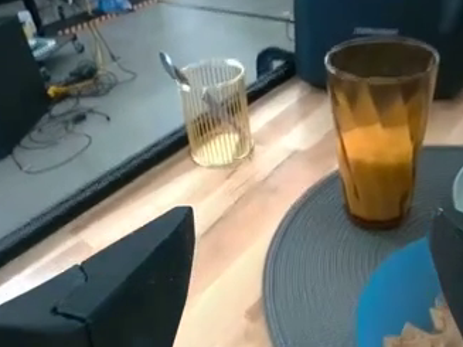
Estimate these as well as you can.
**Depth estimate for the orange drink at (381, 132), please. Use inches.**
14.5

**Would the gripper have to move left or right to meet the orange drink at (381, 132)?**
right

